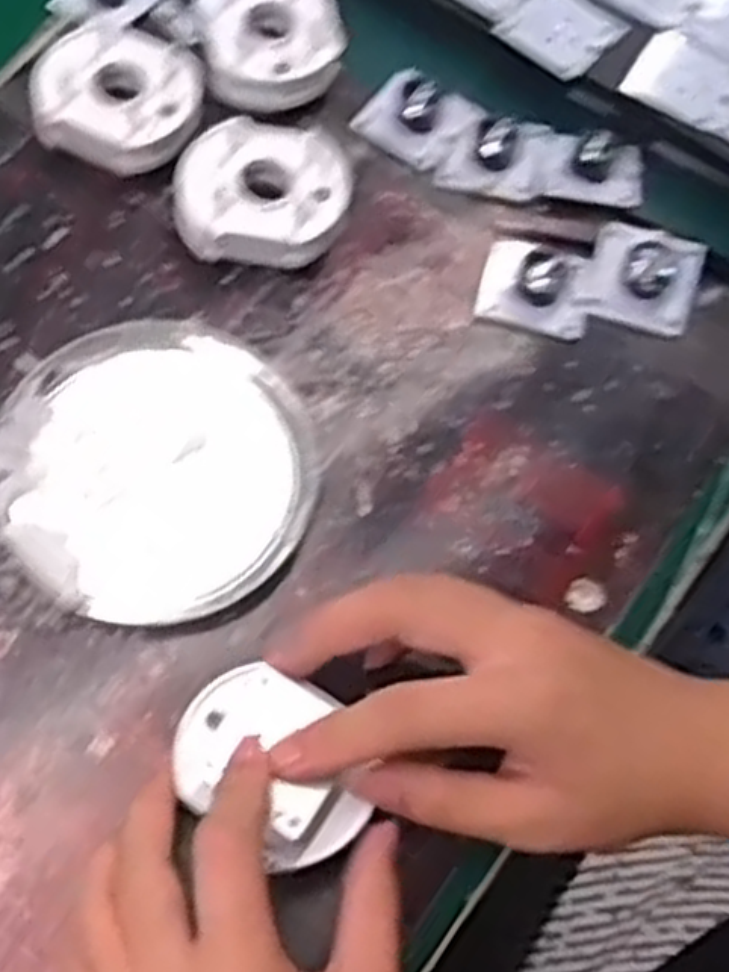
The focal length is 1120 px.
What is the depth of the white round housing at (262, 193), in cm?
49.1
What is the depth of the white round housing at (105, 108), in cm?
51.3
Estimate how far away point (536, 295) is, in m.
0.48
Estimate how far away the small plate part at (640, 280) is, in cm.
49.1
